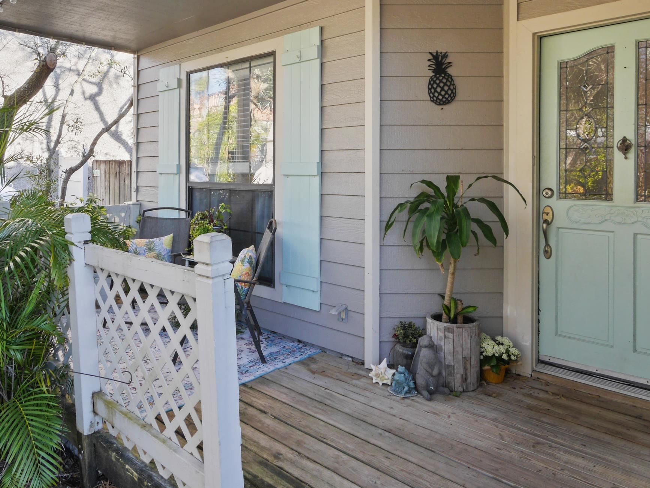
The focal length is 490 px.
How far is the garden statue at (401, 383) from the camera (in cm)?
282.0
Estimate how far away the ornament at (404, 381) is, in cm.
282.0
